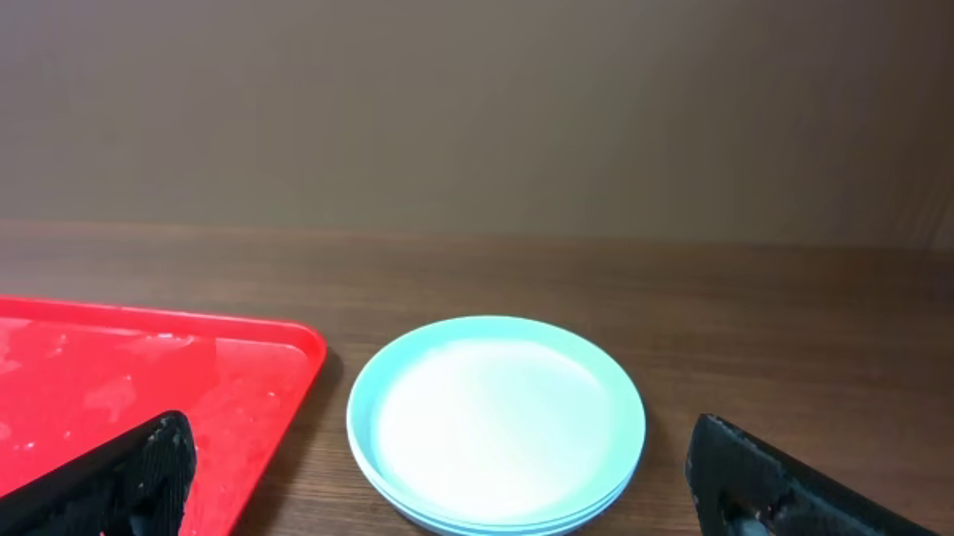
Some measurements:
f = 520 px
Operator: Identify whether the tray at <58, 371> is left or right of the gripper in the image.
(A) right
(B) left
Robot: B
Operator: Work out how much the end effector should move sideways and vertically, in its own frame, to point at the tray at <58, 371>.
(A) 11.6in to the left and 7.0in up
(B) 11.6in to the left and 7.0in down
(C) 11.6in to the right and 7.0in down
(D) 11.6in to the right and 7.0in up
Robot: B
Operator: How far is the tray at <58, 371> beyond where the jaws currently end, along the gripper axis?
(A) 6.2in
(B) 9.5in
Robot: B
